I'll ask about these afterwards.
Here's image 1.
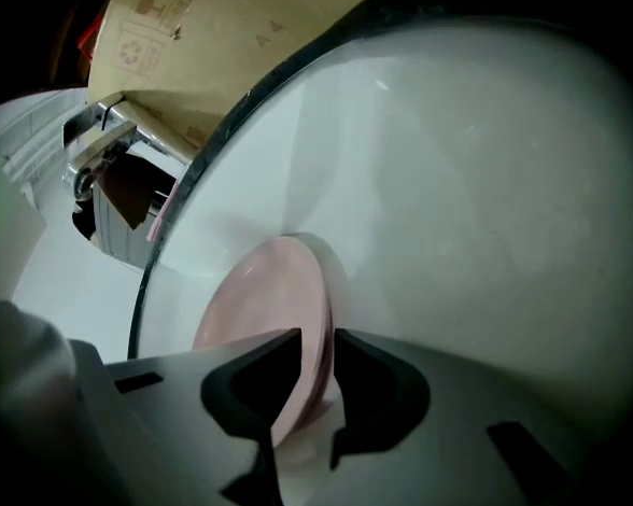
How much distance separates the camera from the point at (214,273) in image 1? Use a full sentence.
Seen from the camera, the point at (214,273) in image 1 lies at a depth of 29.4 centimetres.
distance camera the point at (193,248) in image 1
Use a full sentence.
Along the camera's viewing axis, the point at (193,248) in image 1 is 23.2 centimetres out.
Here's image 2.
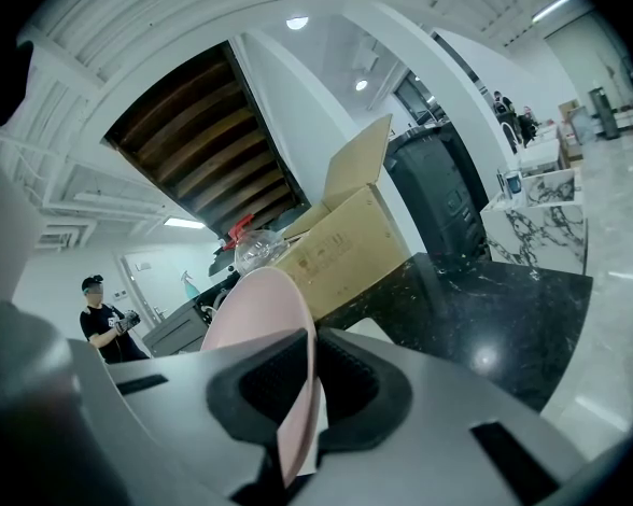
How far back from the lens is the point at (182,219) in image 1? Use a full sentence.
In camera coordinates, the point at (182,219) in image 1 has a depth of 18.5 centimetres.
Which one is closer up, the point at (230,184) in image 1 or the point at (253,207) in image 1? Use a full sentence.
Comparing the point at (230,184) in image 1 and the point at (253,207) in image 1, the smaller distance from the camera belongs to the point at (230,184) in image 1.
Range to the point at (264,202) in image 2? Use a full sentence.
The distance from the camera to the point at (264,202) in image 2 comes out to 218.3 centimetres.
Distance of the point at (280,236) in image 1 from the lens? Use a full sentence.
The point at (280,236) in image 1 lies at roughly 21.9 centimetres from the camera.
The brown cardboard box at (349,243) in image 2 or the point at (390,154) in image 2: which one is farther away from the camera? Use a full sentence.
Seen from the camera, of the brown cardboard box at (349,243) in image 2 and the point at (390,154) in image 2 the further one is the point at (390,154) in image 2.
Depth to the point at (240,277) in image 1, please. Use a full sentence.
The camera depth at the point at (240,277) in image 1 is 19.7 centimetres.
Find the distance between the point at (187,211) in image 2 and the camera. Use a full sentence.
From the lens, the point at (187,211) in image 2 is about 158.7 centimetres away.
